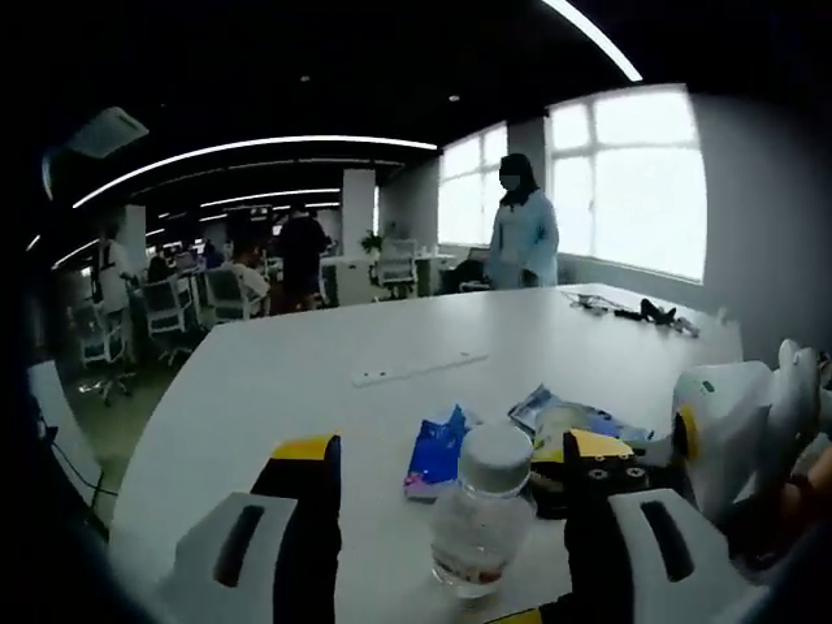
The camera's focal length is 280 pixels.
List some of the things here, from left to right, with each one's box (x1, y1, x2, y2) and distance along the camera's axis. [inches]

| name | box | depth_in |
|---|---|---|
| white office chair | [205, 268, 261, 324] | 72.1 |
| white power strip | [351, 351, 489, 387] | 19.8 |
| green potted plant | [360, 230, 384, 255] | 136.0 |
| white office chair | [376, 239, 416, 300] | 128.4 |
| blue snack packet | [404, 406, 469, 500] | 12.6 |
| clear plastic bottle | [432, 425, 536, 598] | 4.1 |
| blue snack packet | [508, 385, 653, 442] | 15.9 |
| black cable | [560, 291, 632, 312] | 45.1 |

